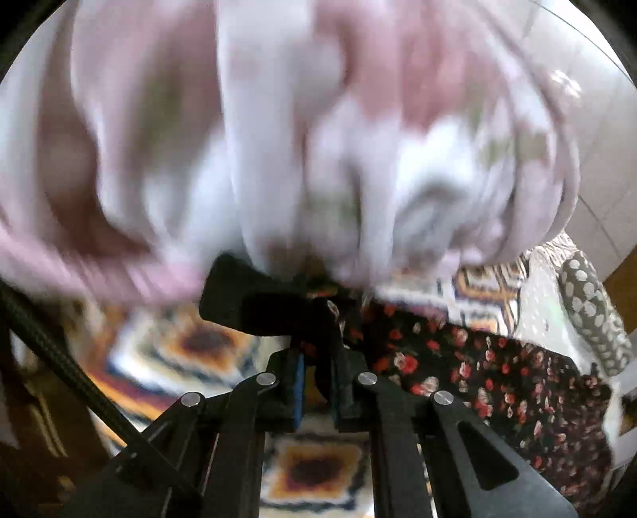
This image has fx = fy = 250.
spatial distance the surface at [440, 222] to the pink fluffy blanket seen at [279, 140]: 12.7 cm
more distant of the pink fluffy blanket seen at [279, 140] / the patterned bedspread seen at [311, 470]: The patterned bedspread
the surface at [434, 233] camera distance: 16.6 cm
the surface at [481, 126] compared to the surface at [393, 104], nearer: The surface at [393, 104]
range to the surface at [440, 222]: 15.5 cm
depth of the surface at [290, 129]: 7.8 cm
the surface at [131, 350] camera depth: 13.1 cm
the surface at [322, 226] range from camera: 13.0 cm
